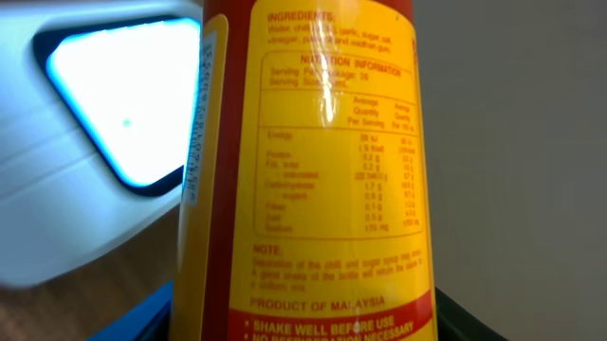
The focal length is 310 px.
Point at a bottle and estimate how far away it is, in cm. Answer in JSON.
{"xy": [306, 251], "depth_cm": 5.4}
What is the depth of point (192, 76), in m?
0.15
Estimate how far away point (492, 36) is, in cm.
17.8
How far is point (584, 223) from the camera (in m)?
0.20
